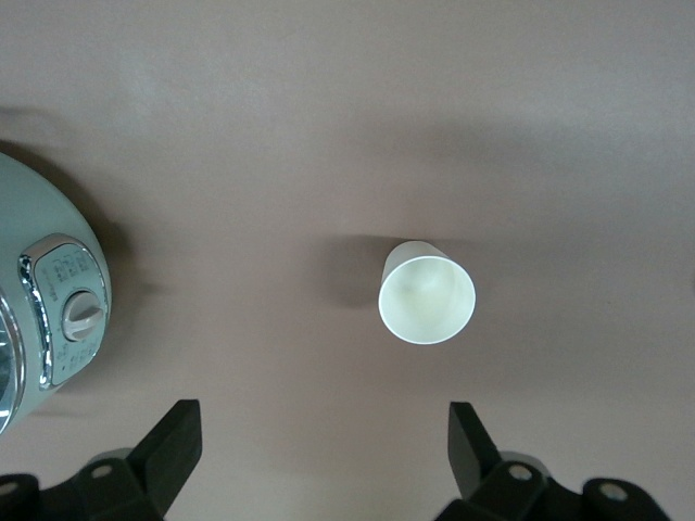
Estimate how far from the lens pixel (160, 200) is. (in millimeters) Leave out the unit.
389
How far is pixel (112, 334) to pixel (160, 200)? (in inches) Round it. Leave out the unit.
6
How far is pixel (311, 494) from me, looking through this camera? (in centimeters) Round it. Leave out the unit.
51
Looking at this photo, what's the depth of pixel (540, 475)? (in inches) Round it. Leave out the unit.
4
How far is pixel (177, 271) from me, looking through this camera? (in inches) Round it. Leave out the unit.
16
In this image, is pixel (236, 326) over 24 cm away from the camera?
Yes.
